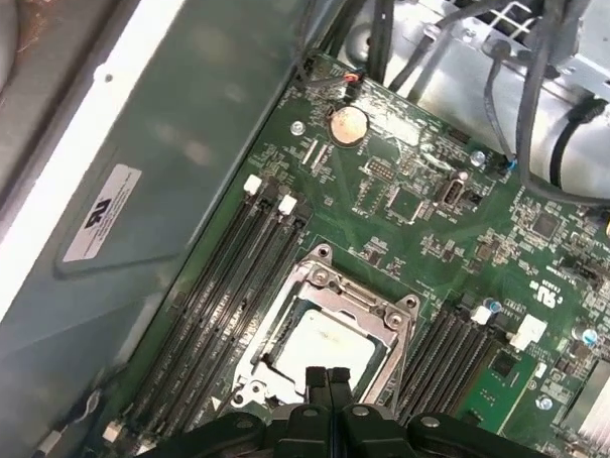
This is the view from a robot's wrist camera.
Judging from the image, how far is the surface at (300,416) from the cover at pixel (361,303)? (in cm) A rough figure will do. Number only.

11

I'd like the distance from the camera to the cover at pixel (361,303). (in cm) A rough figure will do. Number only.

21

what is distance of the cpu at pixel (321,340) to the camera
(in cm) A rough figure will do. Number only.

21

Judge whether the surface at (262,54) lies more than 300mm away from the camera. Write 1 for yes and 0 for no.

0

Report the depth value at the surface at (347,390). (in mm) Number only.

134

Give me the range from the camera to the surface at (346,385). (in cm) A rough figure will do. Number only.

14

